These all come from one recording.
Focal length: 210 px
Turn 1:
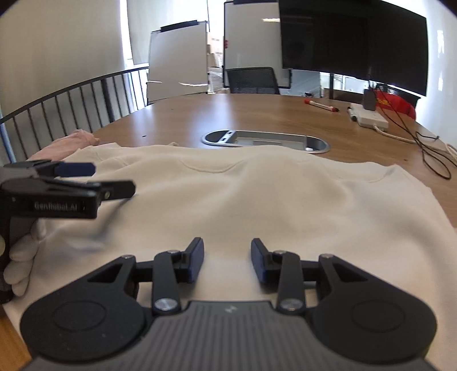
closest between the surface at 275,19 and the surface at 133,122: the surface at 133,122
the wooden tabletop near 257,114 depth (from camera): 0.61 m
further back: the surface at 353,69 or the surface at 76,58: the surface at 353,69
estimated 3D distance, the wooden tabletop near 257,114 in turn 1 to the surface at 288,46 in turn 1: 1.09 m
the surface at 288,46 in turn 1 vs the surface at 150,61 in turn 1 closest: the surface at 288,46 in turn 1
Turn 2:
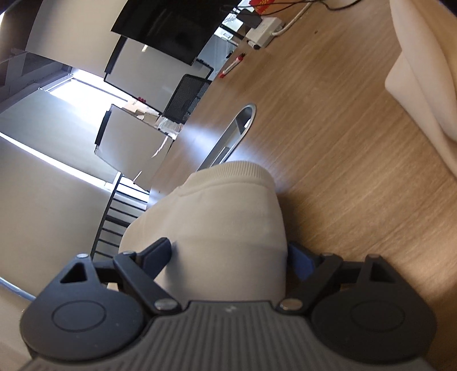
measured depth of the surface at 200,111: 0.67 m
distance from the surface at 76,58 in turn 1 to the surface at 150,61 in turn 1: 0.75 m
